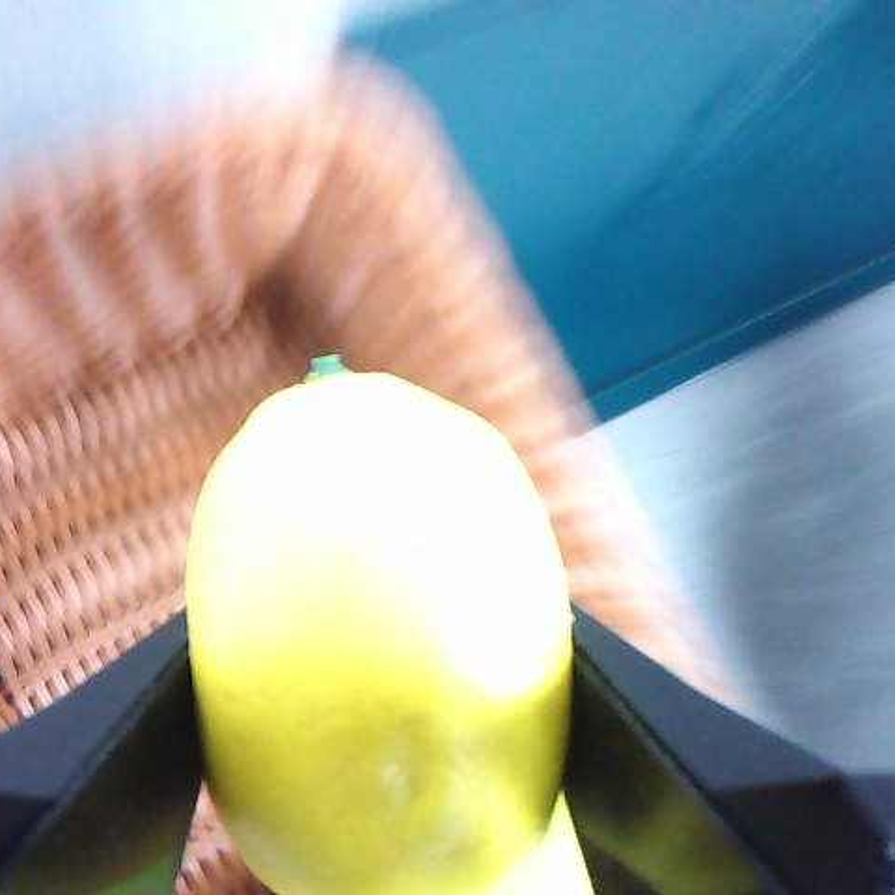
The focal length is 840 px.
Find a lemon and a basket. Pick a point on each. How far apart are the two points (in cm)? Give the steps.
Lemon: pixel (383, 636), depth ≈ 8.7 cm
Basket: pixel (13, 506), depth ≈ 24.9 cm
Offset in the image plane ≈ 10.8 cm
Depth offset = 24.9 − 8.7 = 16.2 cm
Straight-line distance = √(offset in the image plane² + depth offset²) = √(10.8² + 16.2²) = 19.5 cm
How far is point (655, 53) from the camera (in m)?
0.31
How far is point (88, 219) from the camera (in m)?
0.22
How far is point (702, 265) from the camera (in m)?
0.30
